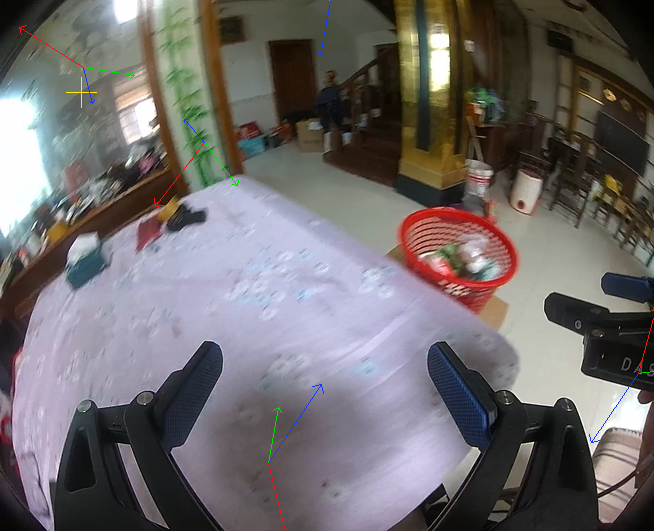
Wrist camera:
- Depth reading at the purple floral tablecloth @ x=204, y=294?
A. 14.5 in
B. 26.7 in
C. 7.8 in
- A
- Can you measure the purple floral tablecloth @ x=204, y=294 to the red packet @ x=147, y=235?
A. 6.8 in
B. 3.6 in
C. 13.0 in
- C
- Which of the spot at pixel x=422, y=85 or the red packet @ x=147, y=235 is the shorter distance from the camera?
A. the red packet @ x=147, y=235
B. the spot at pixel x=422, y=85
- A
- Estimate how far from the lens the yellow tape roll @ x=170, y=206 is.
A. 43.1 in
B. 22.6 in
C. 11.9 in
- B
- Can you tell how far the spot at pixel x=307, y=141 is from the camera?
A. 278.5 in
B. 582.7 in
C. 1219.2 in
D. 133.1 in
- D
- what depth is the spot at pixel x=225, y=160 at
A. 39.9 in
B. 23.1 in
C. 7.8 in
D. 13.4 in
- A
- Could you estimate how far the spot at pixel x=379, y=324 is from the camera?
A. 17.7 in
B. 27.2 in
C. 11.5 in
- C
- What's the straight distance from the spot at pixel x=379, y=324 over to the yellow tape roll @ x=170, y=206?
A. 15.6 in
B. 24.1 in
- B
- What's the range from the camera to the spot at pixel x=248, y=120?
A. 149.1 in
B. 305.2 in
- A
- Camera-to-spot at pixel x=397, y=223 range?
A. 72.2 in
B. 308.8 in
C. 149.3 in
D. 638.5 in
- A
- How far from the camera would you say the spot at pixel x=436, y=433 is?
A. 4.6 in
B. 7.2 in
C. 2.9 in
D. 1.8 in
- B
